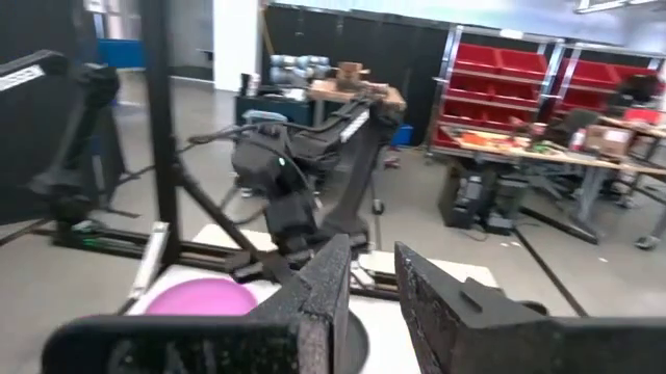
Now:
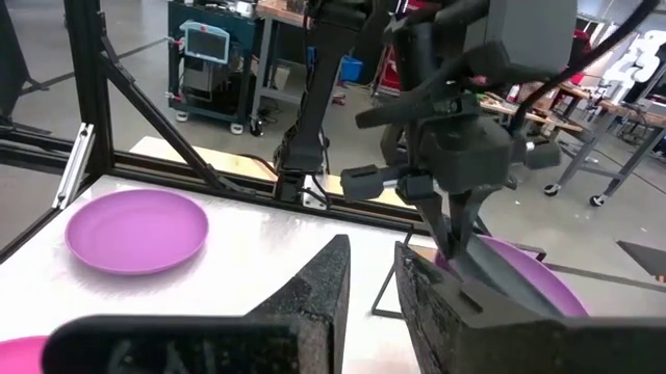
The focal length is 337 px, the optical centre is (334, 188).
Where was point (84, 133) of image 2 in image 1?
[157, 230]
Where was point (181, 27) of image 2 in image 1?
[245, 116]
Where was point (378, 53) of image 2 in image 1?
[427, 115]
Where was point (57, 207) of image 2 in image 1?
[134, 297]
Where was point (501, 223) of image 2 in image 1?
[582, 284]
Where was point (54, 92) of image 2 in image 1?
[144, 180]
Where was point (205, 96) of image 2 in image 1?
hidden
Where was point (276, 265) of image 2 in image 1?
hidden
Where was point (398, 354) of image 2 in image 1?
out of view
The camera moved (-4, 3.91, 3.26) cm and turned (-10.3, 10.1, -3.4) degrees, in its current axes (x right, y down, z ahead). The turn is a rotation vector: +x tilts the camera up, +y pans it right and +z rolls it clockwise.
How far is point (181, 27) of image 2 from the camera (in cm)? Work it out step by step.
Match in image 1: (245, 116)
Lens distortion: small
With the camera's turn undone = (245, 116) rotated by (10.3, -10.1, 3.4) degrees = (177, 34)
Parallax in y = 34 - 27 = 7 px, too small to triangulate
Depth by eye ~ 222.7 cm
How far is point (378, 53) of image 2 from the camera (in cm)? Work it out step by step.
Match in image 1: (427, 115)
Lens distortion: small
With the camera's turn undone = (427, 115) rotated by (10.3, -10.1, 3.4) degrees = (375, 56)
Parallax in x = 375 - 378 = -3 px, too small to triangulate
Depth by eye ~ 408.2 cm
